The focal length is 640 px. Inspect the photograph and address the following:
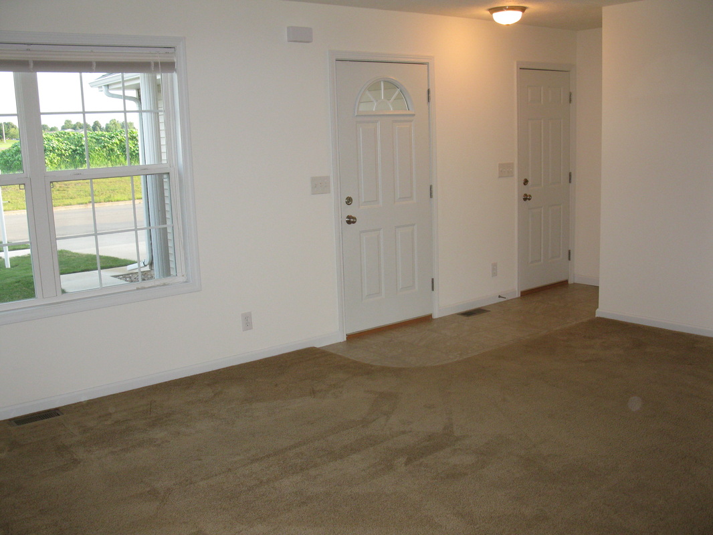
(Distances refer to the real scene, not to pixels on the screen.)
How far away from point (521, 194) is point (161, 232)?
10.9 ft

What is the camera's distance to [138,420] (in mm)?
3502

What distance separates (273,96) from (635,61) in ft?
8.86

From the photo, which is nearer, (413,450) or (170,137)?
(413,450)

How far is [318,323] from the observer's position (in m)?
4.71

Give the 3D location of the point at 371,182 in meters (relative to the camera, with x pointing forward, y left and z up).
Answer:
(4.88, -0.11, 0.64)

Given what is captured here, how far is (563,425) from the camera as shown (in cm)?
326

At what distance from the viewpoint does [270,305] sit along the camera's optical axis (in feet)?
14.6

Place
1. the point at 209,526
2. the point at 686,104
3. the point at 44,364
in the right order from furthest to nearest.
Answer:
the point at 686,104 → the point at 44,364 → the point at 209,526

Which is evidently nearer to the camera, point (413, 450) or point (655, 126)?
point (413, 450)

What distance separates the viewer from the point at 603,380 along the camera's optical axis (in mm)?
3840

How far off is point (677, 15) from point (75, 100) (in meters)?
4.02

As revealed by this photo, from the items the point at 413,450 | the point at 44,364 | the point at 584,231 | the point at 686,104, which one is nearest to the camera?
the point at 413,450

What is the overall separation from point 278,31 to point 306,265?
1.60 metres

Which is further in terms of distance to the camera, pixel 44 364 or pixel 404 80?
pixel 404 80

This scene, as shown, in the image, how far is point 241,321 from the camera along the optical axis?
170 inches

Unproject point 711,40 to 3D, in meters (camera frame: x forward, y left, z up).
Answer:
(4.34, -2.41, 1.54)

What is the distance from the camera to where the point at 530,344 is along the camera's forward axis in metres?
4.54

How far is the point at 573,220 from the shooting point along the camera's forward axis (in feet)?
21.0

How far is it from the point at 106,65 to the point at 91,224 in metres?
0.91

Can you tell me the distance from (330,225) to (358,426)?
1.77m

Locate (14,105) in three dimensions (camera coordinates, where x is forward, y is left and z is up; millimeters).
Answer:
(3457, 1848, 876)

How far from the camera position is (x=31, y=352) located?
3.58 m
